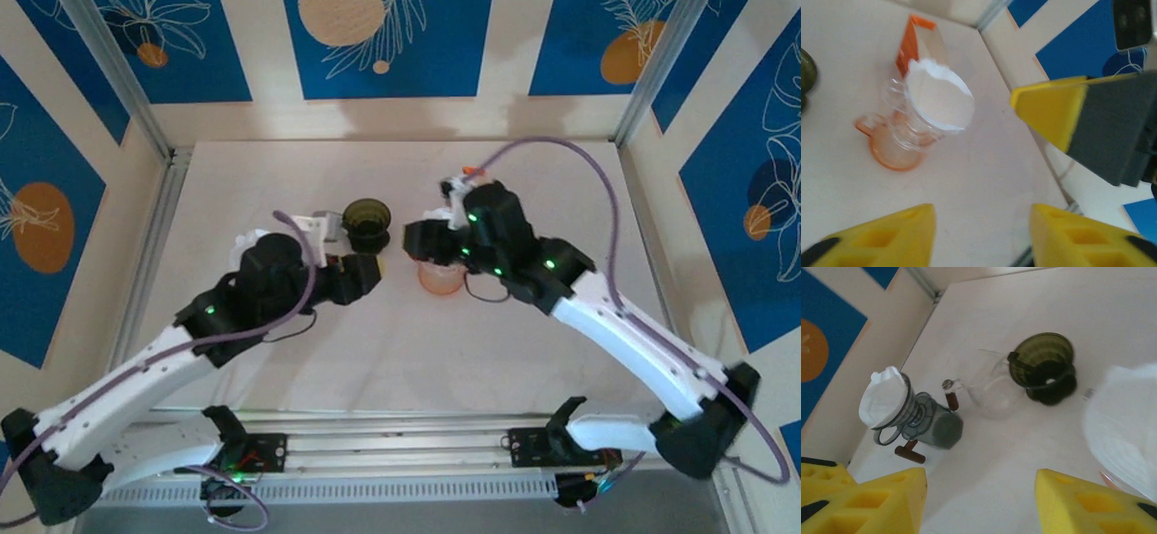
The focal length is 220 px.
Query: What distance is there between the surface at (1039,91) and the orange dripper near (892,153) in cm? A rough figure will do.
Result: 31 cm.
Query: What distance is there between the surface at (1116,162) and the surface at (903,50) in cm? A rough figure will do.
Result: 45 cm.
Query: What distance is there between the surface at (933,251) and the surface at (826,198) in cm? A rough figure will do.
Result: 18 cm.
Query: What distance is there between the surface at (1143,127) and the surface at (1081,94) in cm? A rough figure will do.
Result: 4 cm.
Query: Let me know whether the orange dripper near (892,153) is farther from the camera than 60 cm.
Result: No.
